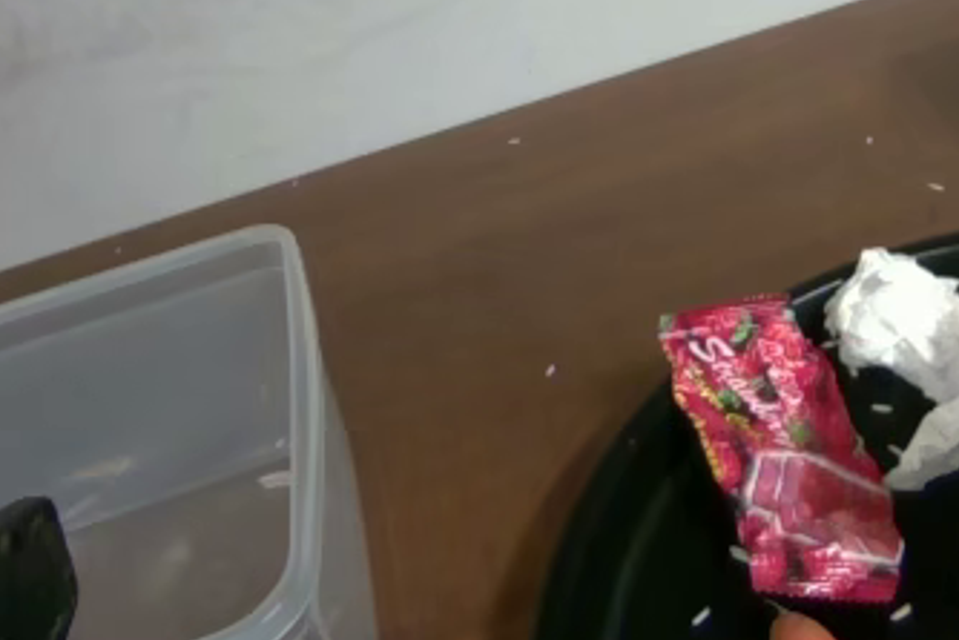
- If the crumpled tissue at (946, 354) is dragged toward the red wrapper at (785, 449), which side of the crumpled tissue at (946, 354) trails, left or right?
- right
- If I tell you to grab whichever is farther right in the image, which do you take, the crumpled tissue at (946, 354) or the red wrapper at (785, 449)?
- the crumpled tissue
